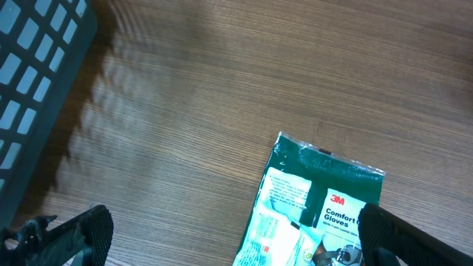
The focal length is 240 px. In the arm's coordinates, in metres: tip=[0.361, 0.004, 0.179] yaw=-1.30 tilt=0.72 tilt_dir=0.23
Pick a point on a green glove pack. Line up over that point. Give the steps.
Green glove pack: at (318, 187)
Going straight down, the gripper lands at: (230, 205)
Gap right in the picture ≈ 0.100 m
Gap up in the picture ≈ 0.021 m
Picture right, in the arm's axes = (cos(yaw), sin(yaw)) = (cos(-1.30), sin(-1.30)) = (0.267, -0.964)
Picture up, in the arm's axes = (-sin(yaw), cos(yaw)) = (0.964, 0.267)
Move = gap right × picture right + gap up × picture up = 0.100 × (0.267, -0.964) + 0.021 × (0.964, 0.267) = (0.047, -0.091) m
Goal = tip + move = (0.361, 0.004) + (0.047, -0.091) = (0.408, -0.087) m
Distance to move = √(0.047² + (-0.091)²) = 0.102 m
Lined up before moving (within 0.02 m)? 0.102 ≥ 0.02, so no
